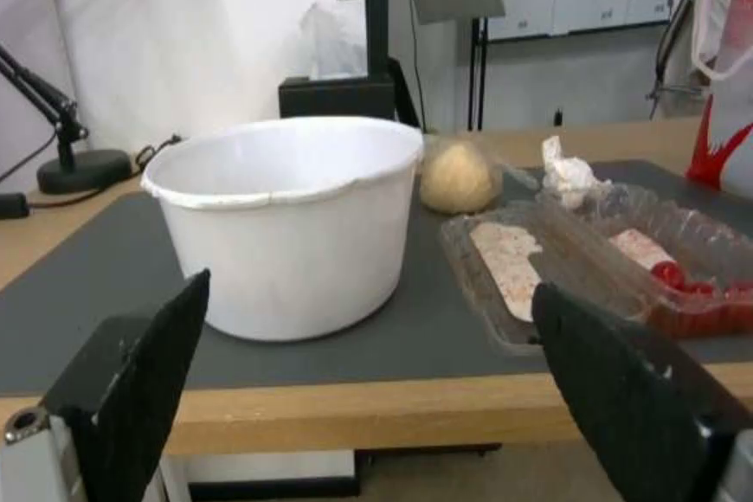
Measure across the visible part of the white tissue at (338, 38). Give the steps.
Actual span: about 10.1 cm
Endpoints: (308, 40), (365, 37)
Span in the image = sqrt((365 - 308)^2 + (40 - 37)^2) = 57 px
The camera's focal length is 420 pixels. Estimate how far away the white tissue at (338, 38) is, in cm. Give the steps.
Distance from the camera = focal length * actual span / span in the image = 420 * 10.1 / 57 = 74.4 cm
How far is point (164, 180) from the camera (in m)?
0.344
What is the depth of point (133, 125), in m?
0.885
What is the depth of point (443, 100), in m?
3.146
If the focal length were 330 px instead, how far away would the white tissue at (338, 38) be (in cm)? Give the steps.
Distance from the camera = focal length * actual span / span in the image = 330 * 10.1 / 57 = 58.5 cm
